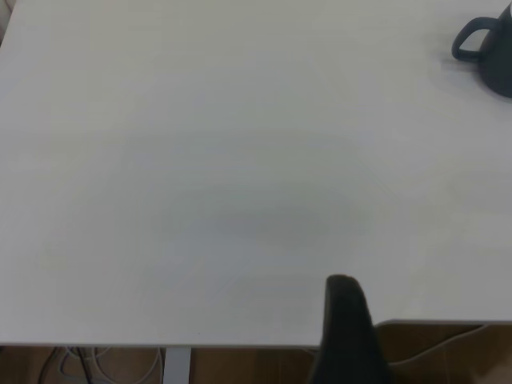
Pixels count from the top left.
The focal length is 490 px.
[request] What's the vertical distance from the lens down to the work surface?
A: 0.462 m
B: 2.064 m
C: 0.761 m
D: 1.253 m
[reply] A
